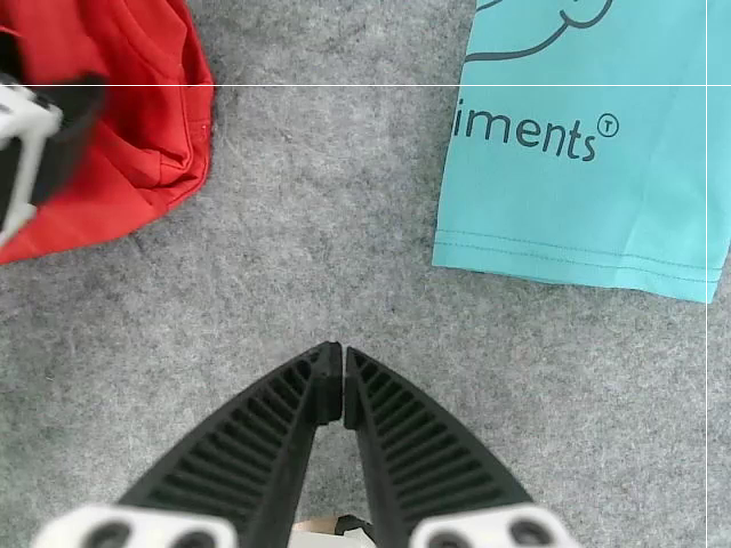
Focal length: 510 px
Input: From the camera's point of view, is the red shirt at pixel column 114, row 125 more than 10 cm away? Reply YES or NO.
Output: YES
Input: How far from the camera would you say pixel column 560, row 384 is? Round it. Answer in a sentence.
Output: That's 28 cm.
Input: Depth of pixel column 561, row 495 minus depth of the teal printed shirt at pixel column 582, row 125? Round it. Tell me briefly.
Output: Something like 4 cm.
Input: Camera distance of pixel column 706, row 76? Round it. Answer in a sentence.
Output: That's 24 cm.
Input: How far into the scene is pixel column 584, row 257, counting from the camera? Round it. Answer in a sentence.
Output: The camera is 25 cm from pixel column 584, row 257.
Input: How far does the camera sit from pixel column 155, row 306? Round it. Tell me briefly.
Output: Looks like 27 cm.
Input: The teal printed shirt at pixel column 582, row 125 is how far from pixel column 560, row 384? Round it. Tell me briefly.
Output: Approximately 13 cm.
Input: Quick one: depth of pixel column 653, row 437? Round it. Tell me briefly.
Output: Estimated at 28 cm.
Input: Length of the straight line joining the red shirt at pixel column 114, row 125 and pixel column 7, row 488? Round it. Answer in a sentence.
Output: My estimate is 20 cm.
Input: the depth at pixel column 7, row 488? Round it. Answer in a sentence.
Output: Pixel column 7, row 488 sits about 27 cm away.
